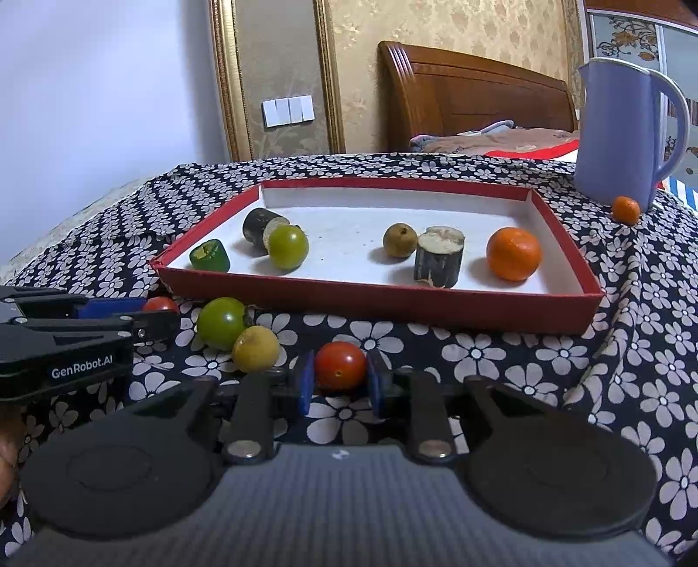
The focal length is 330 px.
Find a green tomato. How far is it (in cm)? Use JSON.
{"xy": [287, 247], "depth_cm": 24.9}
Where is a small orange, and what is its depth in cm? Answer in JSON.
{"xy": [512, 249], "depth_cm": 20.8}
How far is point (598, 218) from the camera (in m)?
0.307
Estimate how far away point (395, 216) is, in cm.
33.1
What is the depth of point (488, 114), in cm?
133.7
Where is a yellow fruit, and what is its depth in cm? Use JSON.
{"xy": [255, 349], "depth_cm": 17.2}
